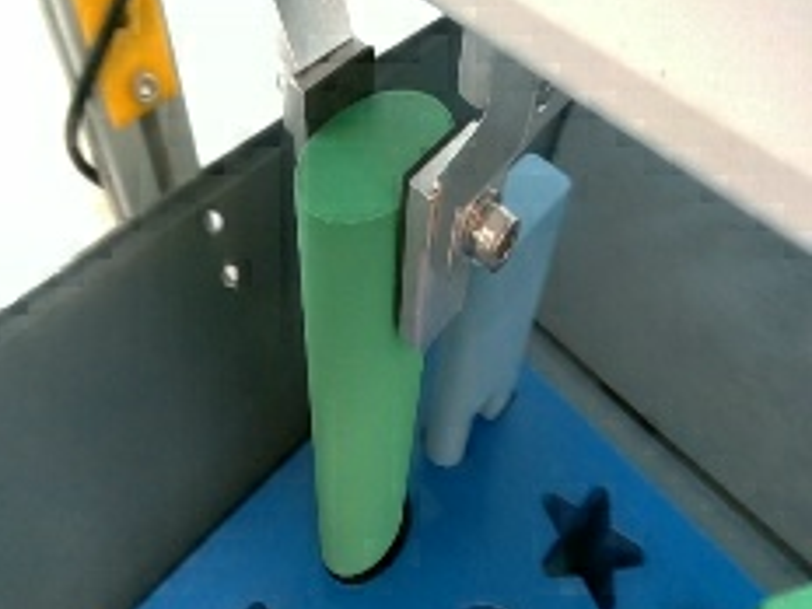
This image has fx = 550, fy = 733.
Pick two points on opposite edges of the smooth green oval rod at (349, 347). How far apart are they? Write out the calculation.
Real span: about 14.4 cm
Edge pixels: (325, 560), (379, 97)
Span in pixels = sqrt((379 - 325)^2 + (560 - 97)^2) = 466 px
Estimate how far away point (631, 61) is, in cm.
6.5
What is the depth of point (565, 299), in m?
0.351
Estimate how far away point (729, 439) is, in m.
0.301
